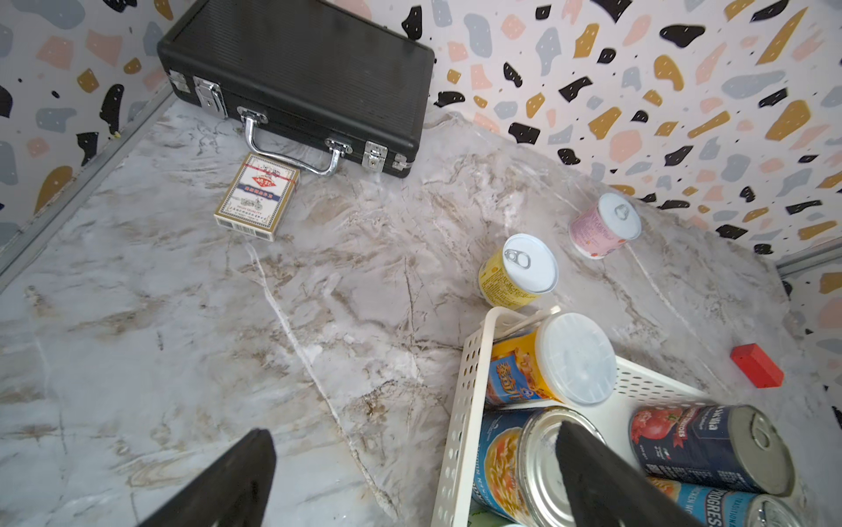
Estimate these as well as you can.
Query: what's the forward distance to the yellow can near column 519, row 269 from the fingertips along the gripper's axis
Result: 24.6 centimeters along the approach axis.
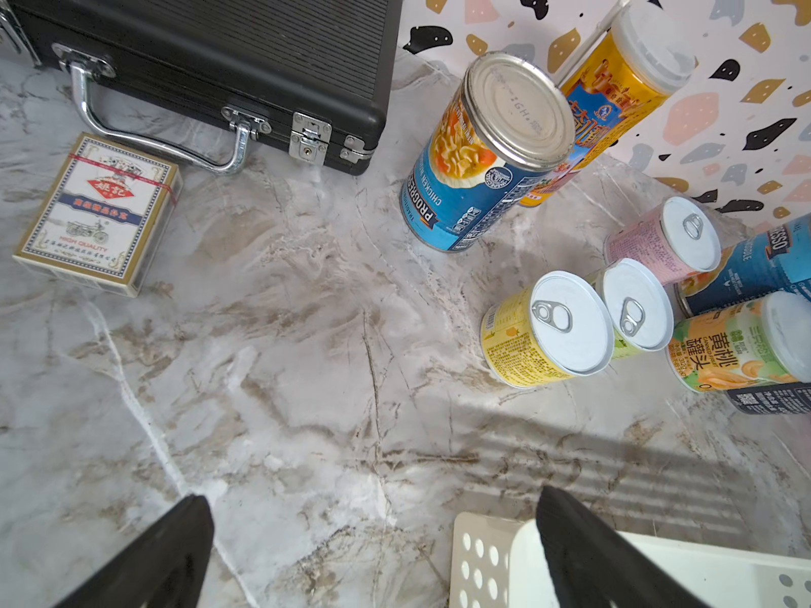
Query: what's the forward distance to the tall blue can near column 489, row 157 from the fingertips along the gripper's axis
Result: 17.2 centimeters along the approach axis.
